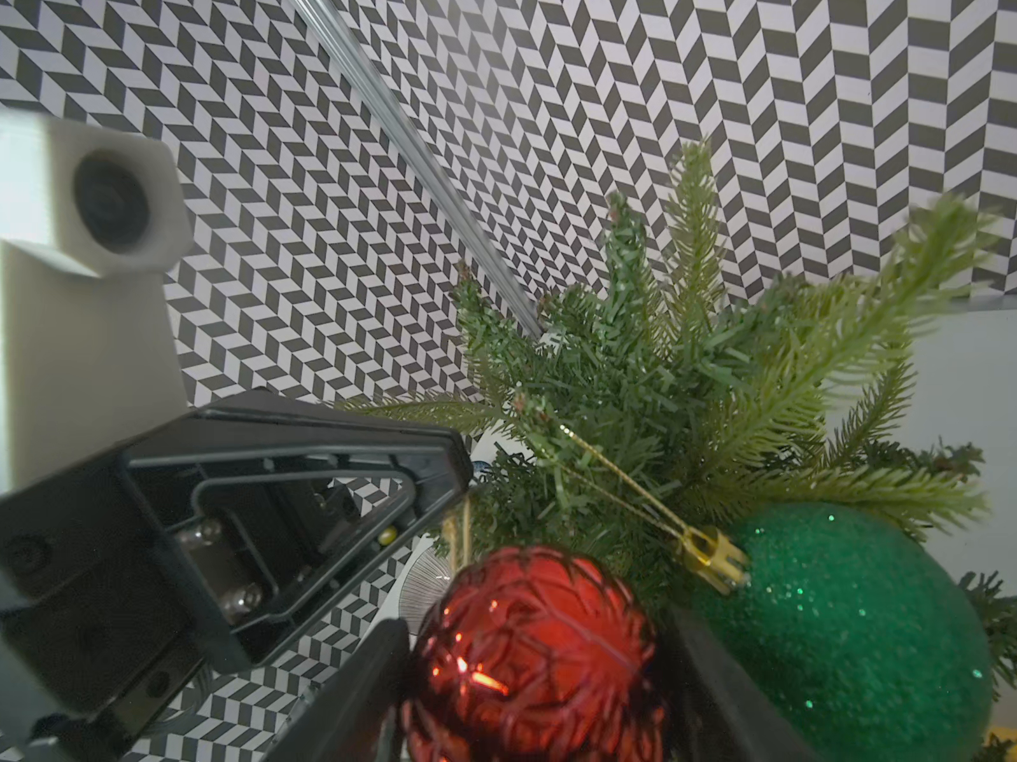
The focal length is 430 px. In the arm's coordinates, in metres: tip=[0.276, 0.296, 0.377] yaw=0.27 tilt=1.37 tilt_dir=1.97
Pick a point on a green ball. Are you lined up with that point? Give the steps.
Green ball: pixel (846, 633)
Going straight down, the gripper lands at: (519, 637)
Offset right in the picture ≈ 0.061 m
Offset up in the picture ≈ 0.000 m
Picture right, in the arm's axes = (cos(yaw), sin(yaw)) = (cos(0.27), sin(0.27)) = (0.964, 0.267)
Picture up, in the arm's axes = (-sin(yaw), cos(yaw)) = (-0.267, 0.964)
Move = offset right · picture right + offset up · picture up = 0.061 · (0.964, 0.267) + 0.000 · (-0.267, 0.964) = (0.059, 0.016) m
Goal = tip + move = (0.276, 0.296) + (0.059, 0.016) = (0.335, 0.312) m
Distance to move = √(0.059² + 0.016²) = 0.061 m
Lined up (within 0.02 m)? 0.061 ≥ 0.02, so no
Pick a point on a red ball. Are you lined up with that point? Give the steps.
Red ball: pixel (535, 659)
Going straight down, the gripper lands at: (519, 637)
Offset right in the picture ≈ 0.015 m
Offset up in the picture ≈ -0.013 m
Picture right, in the arm's axes = (cos(yaw), sin(yaw)) = (cos(0.27), sin(0.27)) = (0.964, 0.267)
Picture up, in the arm's axes = (-sin(yaw), cos(yaw)) = (-0.267, 0.964)
Move = offset right · picture right + offset up · picture up = 0.015 · (0.964, 0.267) + (-0.013) · (-0.267, 0.964) = (0.018, -0.009) m
Goal = tip + move = (0.276, 0.296) + (0.018, -0.009) = (0.294, 0.287) m
Distance to move = √(0.018² + (-0.009)²) = 0.02012 m
Lined up (within 0.02 m)? 0.02012 ≥ 0.02, so no
